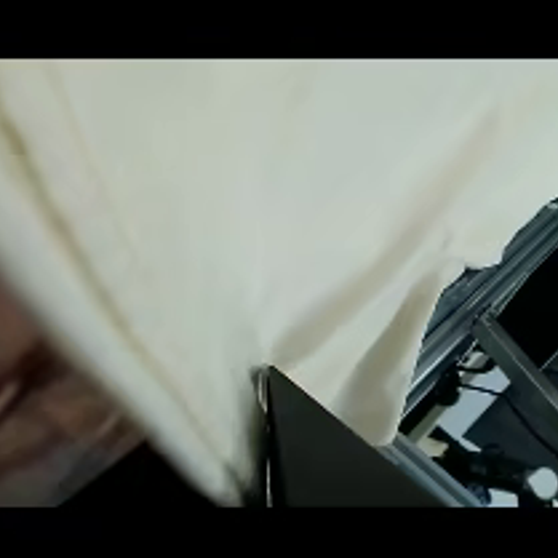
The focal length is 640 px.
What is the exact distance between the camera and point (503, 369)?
0.55 metres

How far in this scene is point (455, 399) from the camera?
0.70 metres

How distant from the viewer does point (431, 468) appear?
43.7 cm

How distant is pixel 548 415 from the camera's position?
1.703ft

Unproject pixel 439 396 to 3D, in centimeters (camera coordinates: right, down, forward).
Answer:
(17.6, 12.9, 71.0)

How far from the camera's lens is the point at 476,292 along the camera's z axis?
553 mm

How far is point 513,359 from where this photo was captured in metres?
0.54

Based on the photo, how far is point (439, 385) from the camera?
710 mm

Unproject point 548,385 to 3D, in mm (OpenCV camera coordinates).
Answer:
(219, 87, 528)

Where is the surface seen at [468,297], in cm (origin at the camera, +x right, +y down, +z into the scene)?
(15.9, 1.6, 54.5)

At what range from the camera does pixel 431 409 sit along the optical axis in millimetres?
713

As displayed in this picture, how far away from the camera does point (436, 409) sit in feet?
2.34
